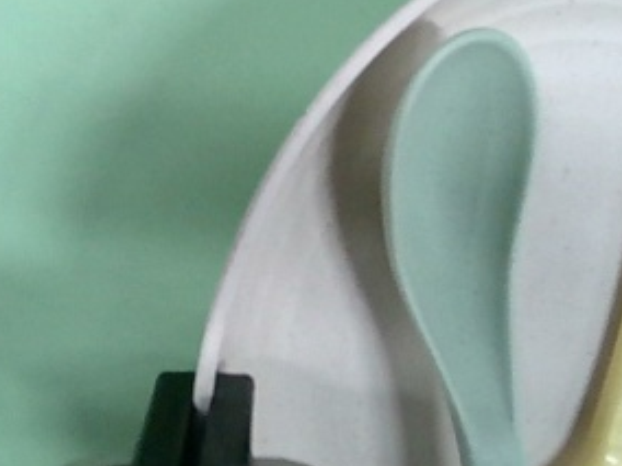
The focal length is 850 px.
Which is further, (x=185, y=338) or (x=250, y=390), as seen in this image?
(x=185, y=338)

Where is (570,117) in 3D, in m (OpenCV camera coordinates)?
(0.058, -0.026, 0.192)

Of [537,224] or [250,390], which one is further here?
[537,224]

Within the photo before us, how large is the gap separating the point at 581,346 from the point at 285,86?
0.095 metres

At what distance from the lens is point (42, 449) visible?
0.200 metres

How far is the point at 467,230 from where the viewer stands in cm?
17.8

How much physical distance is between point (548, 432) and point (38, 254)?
0.129m

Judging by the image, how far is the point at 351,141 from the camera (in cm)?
16.8

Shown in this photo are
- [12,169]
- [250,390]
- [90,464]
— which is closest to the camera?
[90,464]

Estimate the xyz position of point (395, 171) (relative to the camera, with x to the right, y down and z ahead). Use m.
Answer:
(0.016, -0.012, 0.167)

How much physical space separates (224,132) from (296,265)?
0.137 feet

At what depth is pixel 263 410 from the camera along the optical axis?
0.566ft

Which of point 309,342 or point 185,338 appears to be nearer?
point 309,342

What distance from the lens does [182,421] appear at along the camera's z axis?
0.476 feet

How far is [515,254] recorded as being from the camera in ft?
0.603

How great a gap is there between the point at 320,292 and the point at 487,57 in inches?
2.26

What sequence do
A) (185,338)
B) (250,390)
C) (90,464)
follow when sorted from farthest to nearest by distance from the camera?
(185,338), (250,390), (90,464)

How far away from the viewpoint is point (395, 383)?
192 mm

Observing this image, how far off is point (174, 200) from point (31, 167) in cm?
3.3

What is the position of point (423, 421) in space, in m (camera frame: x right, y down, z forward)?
(0.025, 0.041, 0.197)

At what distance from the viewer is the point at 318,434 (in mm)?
183

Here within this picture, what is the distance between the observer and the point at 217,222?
0.199 m
